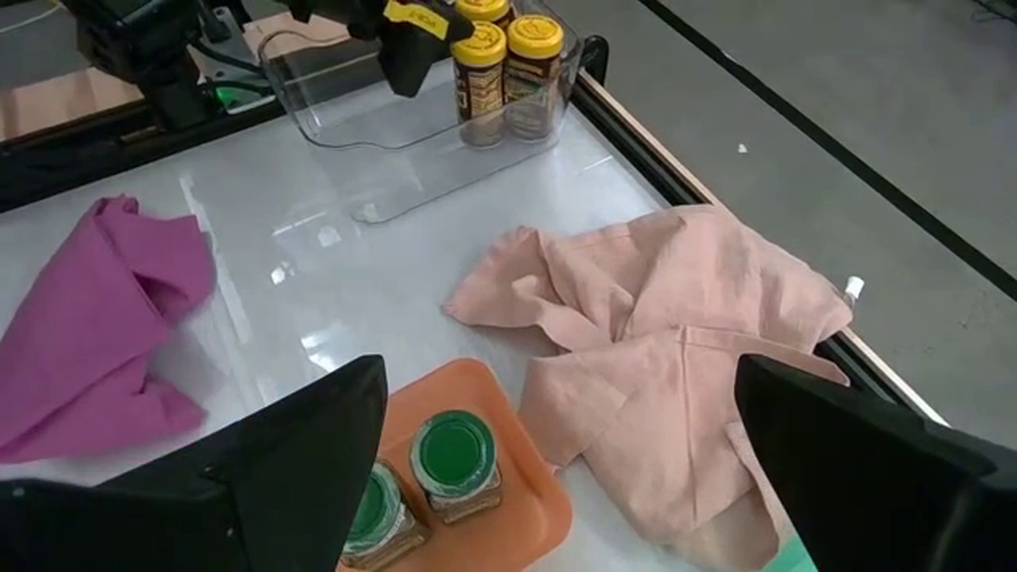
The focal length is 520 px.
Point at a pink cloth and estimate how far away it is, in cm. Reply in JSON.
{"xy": [129, 272], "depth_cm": 39.3}
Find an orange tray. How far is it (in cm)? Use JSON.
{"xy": [496, 541], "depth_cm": 33.5}
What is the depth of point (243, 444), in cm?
6.6
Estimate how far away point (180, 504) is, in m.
0.049
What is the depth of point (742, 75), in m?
1.973
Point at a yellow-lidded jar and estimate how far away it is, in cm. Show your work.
Location: (479, 53)
Edges: (456, 85), (502, 85)
Apparent size = 502 - 456 = 46 px
True size ≈ 4.2 cm
Distance = focal length * true size / apparent size = 520 * 4.2 / 46 = 47.5 cm
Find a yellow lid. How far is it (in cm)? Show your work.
Location: (534, 30)
Edges: (509, 36), (563, 36)
Apparent size = 563 - 509 = 54 px
True size ≈ 4.8 cm
Distance = focal length * true size / apparent size = 520 * 4.8 / 54 = 46.2 cm
